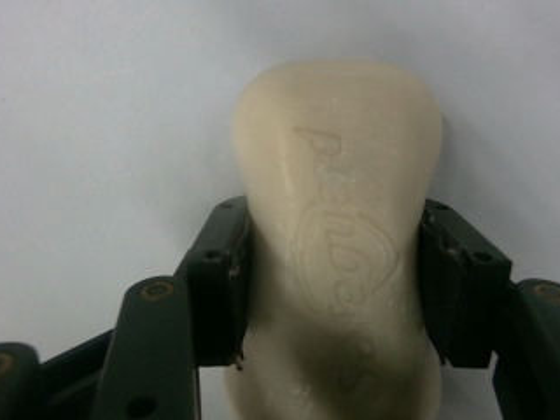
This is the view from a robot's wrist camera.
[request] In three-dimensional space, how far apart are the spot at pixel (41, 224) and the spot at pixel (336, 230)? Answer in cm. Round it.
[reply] 10 cm
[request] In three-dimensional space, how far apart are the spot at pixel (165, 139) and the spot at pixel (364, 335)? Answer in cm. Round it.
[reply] 8 cm
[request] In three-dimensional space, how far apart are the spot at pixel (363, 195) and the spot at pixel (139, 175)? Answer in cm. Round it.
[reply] 8 cm
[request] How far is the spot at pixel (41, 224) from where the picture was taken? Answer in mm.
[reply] 119 mm
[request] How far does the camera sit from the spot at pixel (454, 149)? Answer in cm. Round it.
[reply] 11 cm
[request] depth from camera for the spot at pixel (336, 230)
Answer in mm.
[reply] 68 mm
